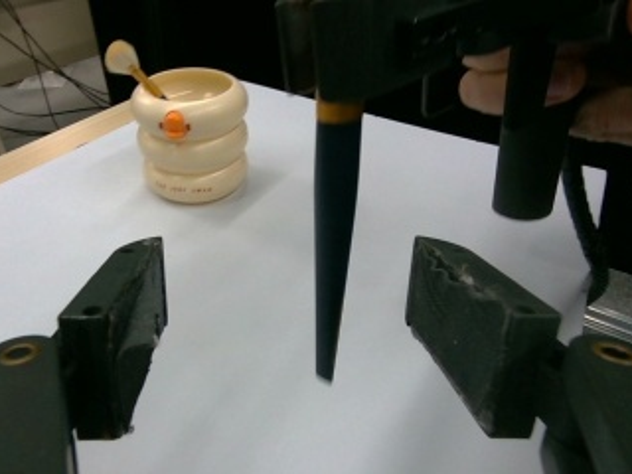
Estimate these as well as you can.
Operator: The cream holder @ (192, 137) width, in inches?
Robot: 3.9 inches
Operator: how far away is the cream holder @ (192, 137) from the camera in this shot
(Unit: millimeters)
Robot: 358 millimeters
